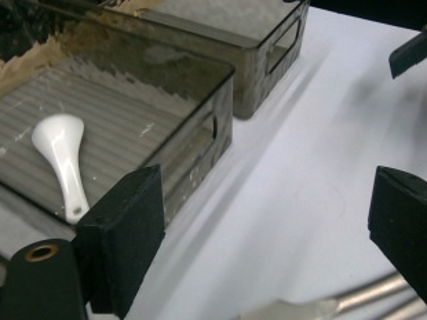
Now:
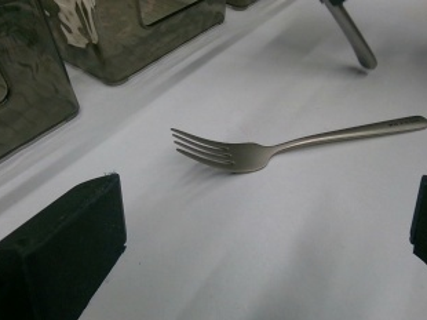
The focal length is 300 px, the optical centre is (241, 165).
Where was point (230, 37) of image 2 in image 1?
[241, 167]
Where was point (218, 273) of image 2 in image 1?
out of view
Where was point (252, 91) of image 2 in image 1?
[277, 256]
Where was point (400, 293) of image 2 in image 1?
out of view
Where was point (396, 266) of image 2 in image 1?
out of view
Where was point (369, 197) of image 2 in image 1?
out of view
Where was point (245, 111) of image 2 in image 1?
[274, 291]
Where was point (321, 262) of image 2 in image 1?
out of view
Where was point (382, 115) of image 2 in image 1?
hidden
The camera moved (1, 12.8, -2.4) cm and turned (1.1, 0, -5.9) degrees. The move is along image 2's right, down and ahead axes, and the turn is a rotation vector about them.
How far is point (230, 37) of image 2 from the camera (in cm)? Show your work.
Match in image 1: (241, 167)
Lens distortion: small
Corrected for the turn = (241, 167) rotated by (-1.1, 0, 5.9) degrees = (240, 173)
Parallax in y = 173 - 37 = 136 px
Pixels from centre = 173 - 165 = 8 px
Depth = (focal length × move down - pixels from centre × move ahead) / parallax = (300 × 12.8 - 8 × (-2.4)) / 136 = (3840 - (-19.2)) / 136 = 3859.2 / 136 = 28.4 cm
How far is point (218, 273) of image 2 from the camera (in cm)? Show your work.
Match in image 1: out of view, so can't triangulate
Depth ≈ 14.2 cm
